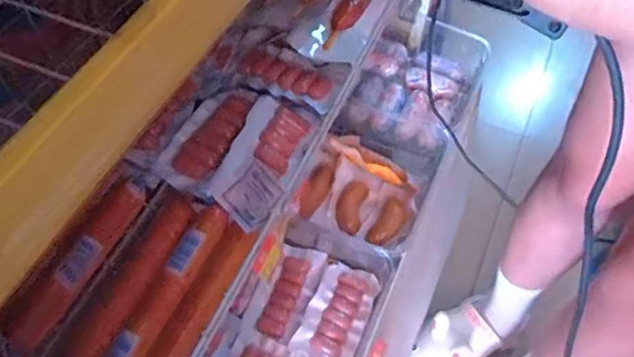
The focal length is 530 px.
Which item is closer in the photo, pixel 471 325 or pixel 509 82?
pixel 471 325

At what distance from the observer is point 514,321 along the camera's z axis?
35.13 inches

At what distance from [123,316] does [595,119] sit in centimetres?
51.5

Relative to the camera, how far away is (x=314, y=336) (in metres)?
0.58

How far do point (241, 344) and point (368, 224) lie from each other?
9.25 inches

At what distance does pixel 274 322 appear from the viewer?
1.968ft

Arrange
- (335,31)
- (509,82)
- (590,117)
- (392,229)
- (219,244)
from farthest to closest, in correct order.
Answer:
1. (509,82)
2. (392,229)
3. (590,117)
4. (335,31)
5. (219,244)

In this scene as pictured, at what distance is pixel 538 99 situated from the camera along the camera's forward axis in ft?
4.22

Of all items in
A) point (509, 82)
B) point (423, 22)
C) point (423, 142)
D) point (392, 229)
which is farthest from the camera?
point (509, 82)

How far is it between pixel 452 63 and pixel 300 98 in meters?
0.45

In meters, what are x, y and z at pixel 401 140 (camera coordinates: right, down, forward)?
(0.128, -0.057, 0.798)

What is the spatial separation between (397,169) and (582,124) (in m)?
0.24

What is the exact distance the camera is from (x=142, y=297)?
39.5 cm

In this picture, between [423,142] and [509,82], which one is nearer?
[423,142]

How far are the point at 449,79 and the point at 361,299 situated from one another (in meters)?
0.40

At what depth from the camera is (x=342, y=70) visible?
1.800ft

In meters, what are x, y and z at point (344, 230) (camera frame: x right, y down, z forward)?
(0.036, 0.069, 0.706)

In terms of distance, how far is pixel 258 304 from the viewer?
24.06 inches

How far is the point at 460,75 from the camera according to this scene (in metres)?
0.86

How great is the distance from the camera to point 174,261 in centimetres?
40.6

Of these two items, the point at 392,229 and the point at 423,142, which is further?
the point at 423,142

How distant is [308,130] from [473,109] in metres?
0.43

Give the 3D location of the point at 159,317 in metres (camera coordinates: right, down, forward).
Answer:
(-0.115, 0.101, 0.385)
